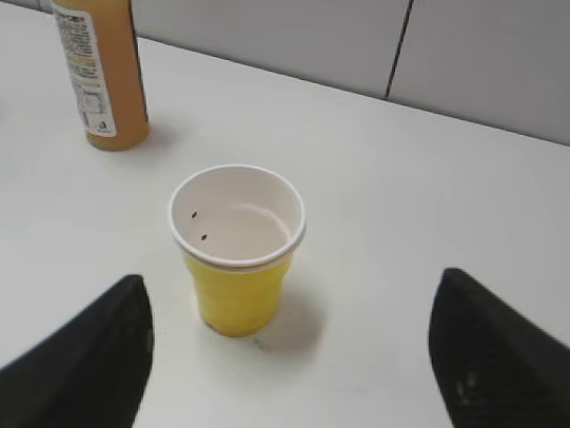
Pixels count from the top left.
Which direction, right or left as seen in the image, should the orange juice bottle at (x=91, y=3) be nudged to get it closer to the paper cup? right
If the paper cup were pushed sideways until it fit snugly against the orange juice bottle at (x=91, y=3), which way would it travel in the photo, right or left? left
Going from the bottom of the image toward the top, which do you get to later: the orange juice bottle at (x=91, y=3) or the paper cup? the orange juice bottle
